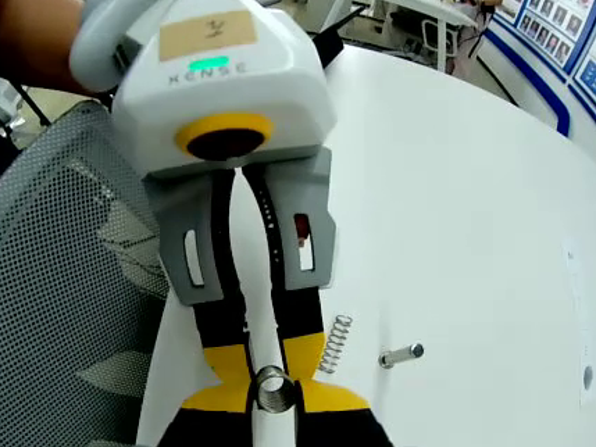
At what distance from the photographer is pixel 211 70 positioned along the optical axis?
60 mm

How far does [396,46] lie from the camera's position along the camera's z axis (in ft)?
6.984

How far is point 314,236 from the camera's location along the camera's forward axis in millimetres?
129

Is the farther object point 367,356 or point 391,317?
point 391,317

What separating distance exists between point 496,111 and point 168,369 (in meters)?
0.783

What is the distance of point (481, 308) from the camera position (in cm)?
27.5

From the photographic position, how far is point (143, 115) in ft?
0.201

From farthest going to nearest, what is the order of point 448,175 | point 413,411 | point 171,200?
point 448,175, point 413,411, point 171,200

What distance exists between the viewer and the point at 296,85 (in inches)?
2.62

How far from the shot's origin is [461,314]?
0.269 metres

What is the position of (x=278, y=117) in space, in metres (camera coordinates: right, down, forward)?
(-0.005, -0.029, 0.077)

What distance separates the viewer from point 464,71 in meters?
2.011

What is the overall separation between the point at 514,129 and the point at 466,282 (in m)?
0.484

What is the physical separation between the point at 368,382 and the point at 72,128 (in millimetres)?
321

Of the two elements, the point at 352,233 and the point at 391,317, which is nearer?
the point at 391,317

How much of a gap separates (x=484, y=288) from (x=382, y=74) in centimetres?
44.6

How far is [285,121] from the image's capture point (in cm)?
8.1

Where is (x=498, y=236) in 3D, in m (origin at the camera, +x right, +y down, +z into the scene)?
(0.275, 0.013, 0.334)

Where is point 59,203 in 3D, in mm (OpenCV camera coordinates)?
(-184, -19, 172)

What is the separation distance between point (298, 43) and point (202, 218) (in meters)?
0.083

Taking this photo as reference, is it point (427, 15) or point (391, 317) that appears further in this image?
point (427, 15)

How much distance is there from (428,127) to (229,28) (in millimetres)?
459

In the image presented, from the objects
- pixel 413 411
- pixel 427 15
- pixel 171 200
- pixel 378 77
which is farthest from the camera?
pixel 427 15
